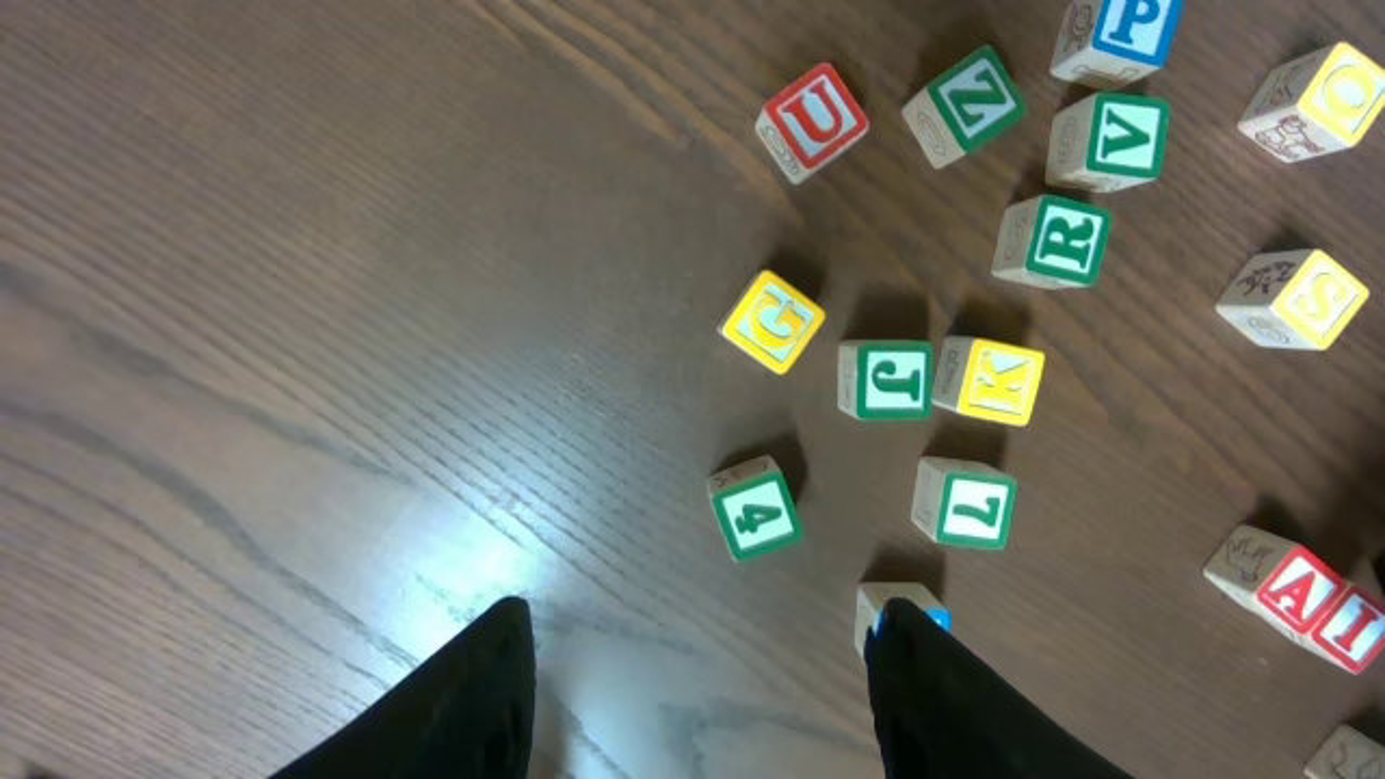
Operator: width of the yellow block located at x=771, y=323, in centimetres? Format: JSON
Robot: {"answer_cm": 3.1}
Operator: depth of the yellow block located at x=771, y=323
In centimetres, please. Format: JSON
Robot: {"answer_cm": 26.8}
